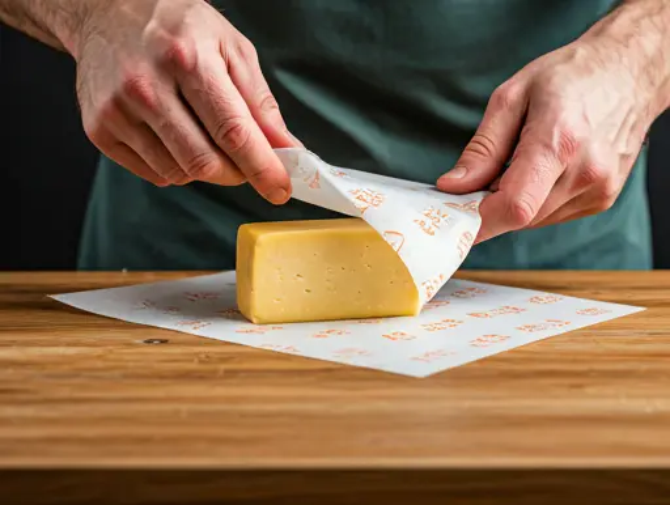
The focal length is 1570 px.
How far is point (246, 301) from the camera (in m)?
0.906
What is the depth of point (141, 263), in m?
1.173
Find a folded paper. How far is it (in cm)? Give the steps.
Location: (394, 338)
Opposite edges: (54, 296), (635, 312)
Size in the image = sqrt((635 - 54)^2 + (312 - 296)^2) = 581 px
True size: about 33.2 cm
Distance = focal length * true size / size in the image = 1570 * 33.2 / 581 = 89.7 cm
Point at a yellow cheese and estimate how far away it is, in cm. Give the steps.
Location: (319, 272)
Opposite edges: (237, 266), (412, 281)
Size in the image = sqrt((412 - 237)^2 + (281 - 266)^2) = 176 px
True size: about 10.3 cm
Distance = focal length * true size / size in the image = 1570 * 10.3 / 176 = 91.9 cm
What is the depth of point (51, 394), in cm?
74.8
